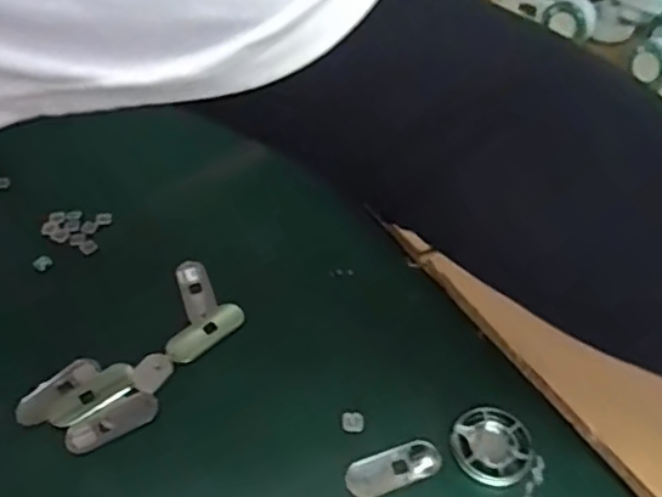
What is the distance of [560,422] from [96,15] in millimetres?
315

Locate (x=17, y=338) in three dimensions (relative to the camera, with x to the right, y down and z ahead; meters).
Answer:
(-0.186, 0.053, 0.406)

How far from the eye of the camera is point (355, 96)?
216 mm

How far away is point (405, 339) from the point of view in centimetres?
42.8

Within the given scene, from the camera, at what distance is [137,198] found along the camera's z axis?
485mm

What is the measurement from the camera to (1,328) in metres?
0.410

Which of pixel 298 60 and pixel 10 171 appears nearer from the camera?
pixel 298 60

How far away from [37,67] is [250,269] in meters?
0.265

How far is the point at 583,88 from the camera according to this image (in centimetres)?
23.5

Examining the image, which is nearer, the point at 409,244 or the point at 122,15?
the point at 122,15

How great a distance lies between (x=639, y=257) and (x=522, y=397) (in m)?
0.155

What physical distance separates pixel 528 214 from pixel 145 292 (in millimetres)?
260

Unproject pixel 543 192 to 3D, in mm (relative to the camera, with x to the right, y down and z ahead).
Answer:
(75, -20, 251)

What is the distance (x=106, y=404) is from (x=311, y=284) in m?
0.143

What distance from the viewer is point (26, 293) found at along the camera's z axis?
430mm

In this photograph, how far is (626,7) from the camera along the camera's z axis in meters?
0.581

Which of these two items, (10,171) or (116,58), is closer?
(116,58)

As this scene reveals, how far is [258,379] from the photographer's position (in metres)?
0.406

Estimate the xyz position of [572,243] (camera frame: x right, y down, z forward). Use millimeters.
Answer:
(88, -2, 261)

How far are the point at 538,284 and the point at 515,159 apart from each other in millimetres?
52

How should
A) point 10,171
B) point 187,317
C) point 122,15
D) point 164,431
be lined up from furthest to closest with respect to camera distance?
1. point 10,171
2. point 187,317
3. point 164,431
4. point 122,15

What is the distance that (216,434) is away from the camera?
38.3 centimetres

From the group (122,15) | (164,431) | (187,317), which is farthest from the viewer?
(187,317)
